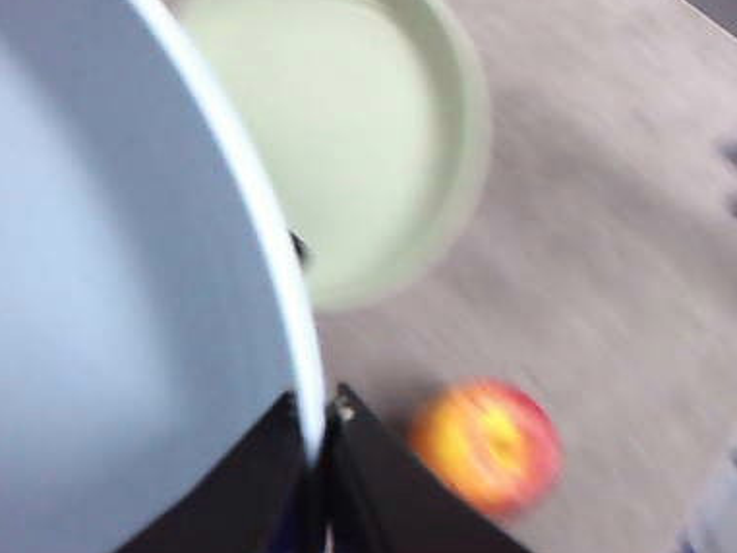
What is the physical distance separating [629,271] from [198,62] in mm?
573

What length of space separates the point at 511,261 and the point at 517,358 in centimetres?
7.8

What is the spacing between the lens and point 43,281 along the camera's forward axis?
0.16 metres

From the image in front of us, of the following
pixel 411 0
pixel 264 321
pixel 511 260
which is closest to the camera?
pixel 264 321

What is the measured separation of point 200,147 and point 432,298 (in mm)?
448

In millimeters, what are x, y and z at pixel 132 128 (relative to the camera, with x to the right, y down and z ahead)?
(-39, -25, 144)

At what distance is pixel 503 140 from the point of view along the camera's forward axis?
688 millimetres

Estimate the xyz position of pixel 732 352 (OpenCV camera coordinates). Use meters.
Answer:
(0.255, 0.053, 0.639)

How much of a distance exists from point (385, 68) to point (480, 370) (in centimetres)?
19.8

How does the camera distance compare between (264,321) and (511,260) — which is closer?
(264,321)

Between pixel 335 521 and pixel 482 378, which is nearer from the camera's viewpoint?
pixel 335 521

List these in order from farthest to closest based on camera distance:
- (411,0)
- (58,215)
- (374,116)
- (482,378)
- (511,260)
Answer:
(511,260)
(482,378)
(374,116)
(411,0)
(58,215)

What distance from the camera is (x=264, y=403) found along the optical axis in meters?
0.14

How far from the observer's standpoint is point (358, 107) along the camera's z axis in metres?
0.48

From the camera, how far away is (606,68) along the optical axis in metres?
0.79

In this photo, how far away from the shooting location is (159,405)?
158mm

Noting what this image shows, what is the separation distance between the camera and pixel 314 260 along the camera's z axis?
0.50 meters

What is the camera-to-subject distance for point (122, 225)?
15.4 cm

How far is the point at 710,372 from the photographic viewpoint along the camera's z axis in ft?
2.04

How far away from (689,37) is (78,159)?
2.739 ft

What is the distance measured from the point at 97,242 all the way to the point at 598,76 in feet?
2.28

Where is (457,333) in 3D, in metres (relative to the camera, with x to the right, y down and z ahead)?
(0.056, 0.036, 0.564)

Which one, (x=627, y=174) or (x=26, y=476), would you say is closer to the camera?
(x=26, y=476)
